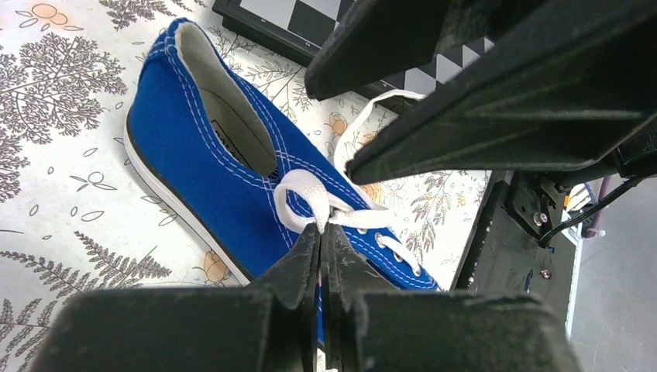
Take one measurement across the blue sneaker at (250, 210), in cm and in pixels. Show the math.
Real size ≈ 7.6 cm
Edges: (213, 249), (314, 146)
Size in pixels = sqrt((314 - 213)^2 + (249 - 146)^2) = 144 px
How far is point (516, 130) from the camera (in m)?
0.102
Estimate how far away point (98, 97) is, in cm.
18.9
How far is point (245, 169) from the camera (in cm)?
15.4
